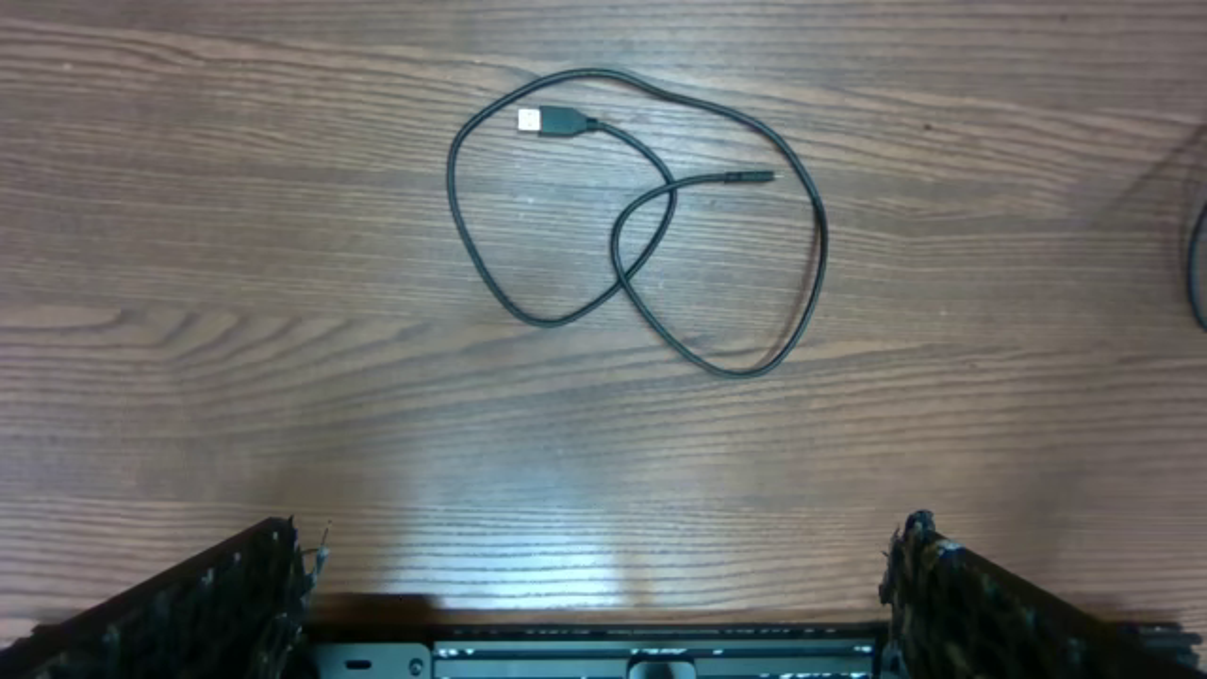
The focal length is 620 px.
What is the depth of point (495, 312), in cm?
38.8
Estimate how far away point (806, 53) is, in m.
0.383
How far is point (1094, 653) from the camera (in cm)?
6.0
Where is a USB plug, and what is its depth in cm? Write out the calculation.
Pixel: (555, 121)
Endpoints: (519, 118), (596, 124)
Span in the image = sqrt((596 - 519)**2 + (124 - 118)**2) = 77 px
Physical span ~ 4.7 cm
Depth = focal length * physical span / span in the image = 620 * 4.7 / 77 = 37.8 cm
